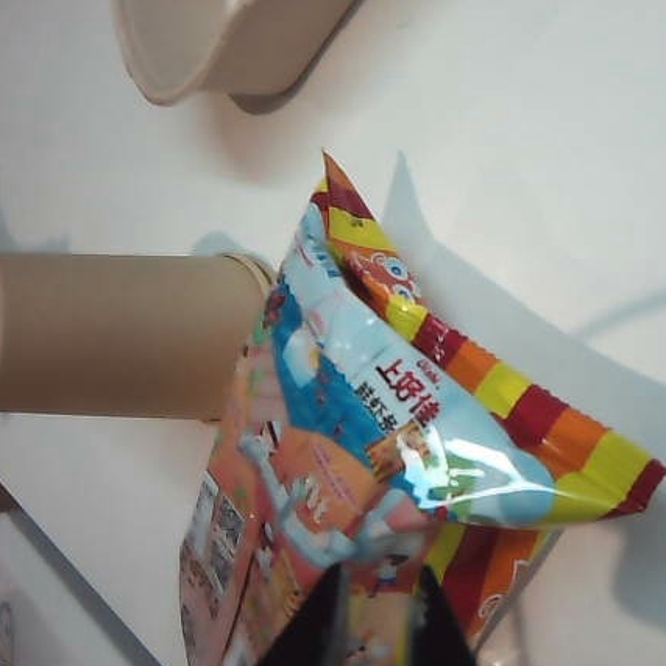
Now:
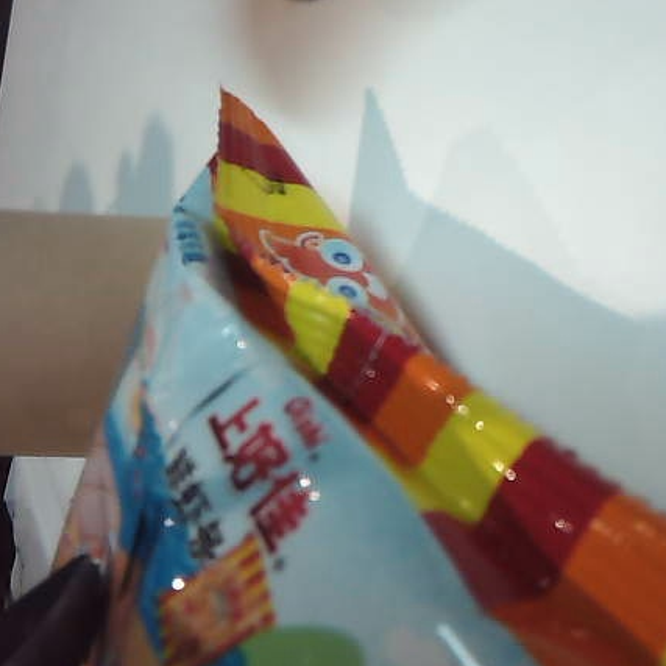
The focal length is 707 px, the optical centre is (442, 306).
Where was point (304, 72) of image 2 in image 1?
[269, 156]
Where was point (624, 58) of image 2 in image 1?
[460, 120]
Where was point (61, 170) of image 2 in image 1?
hidden
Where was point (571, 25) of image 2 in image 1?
[433, 108]
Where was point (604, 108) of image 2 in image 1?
[455, 144]
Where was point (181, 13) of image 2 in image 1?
[152, 133]
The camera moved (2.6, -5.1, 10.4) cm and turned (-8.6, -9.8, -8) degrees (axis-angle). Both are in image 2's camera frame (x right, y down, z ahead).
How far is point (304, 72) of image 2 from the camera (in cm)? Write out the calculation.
Same point in image 1: (269, 156)
Lens distortion: small
Without the rotation = (269, 156) rotated by (8.6, 9.8, 8) degrees = (418, 31)
Disparity in x = 418 - 304 = 114 px
Pixels from centre = 418 - 442 = -24 px
Depth = (focal length * move right - pixels from centre * move ahead) / disparity = (707 * 2.6 - (-24) * 10.4) / 114 = (1838.2 - (-249.6)) / 114 = 2087.8 / 114 = 18.3 cm
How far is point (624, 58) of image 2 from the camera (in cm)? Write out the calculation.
Same point in image 1: (460, 120)
Lens distortion: small
Without the rotation = (460, 120) rotated by (8.6, 9.8, 8) degrees = (623, 9)
Disparity in y = 9 - 58 = -49 px
Pixels from centre = 9 - 306 = -297 px
Depth = (focal length * move down - pixels from centre * move ahead) / disparity = (707 * (-5.1) - (-297) * 10.4) / (-49) = (-3605.7 - (-3088.8)) / (-49) = -516.9 / (-49) = 10.5 cm
